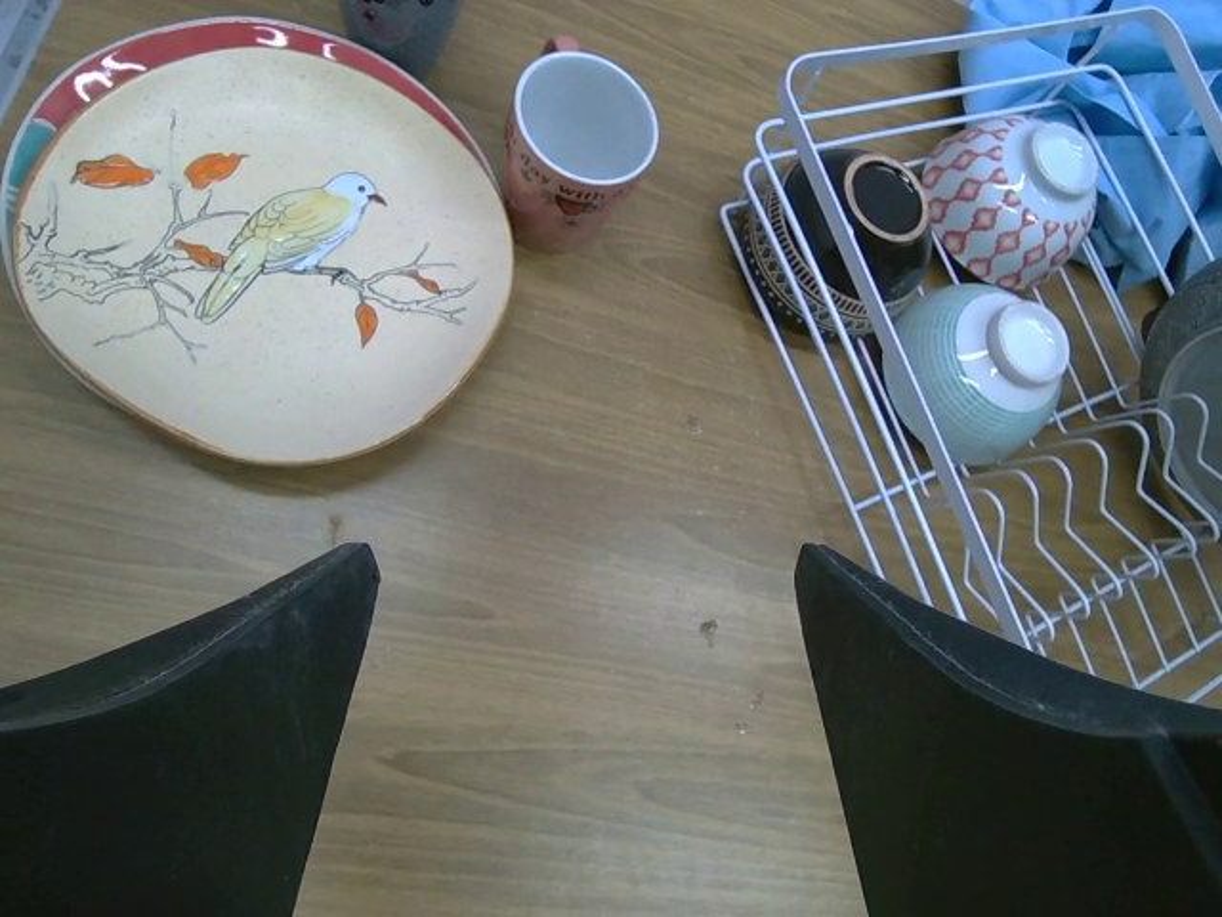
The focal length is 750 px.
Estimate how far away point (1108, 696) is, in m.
0.08
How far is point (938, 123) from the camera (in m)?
0.50
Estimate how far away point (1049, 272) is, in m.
0.48
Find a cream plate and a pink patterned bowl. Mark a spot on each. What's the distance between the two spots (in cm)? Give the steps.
Cream plate: pixel (218, 268), depth ≈ 33.4 cm
Pink patterned bowl: pixel (1007, 182), depth ≈ 44.8 cm
Gap in the image plane ≈ 42.4 cm
Depth gap = 44.8 − 33.4 = 11.4 cm
Distance = √(gap in the image plane² + depth gap²) = √(42.4² + 11.4²) = 43.9 cm
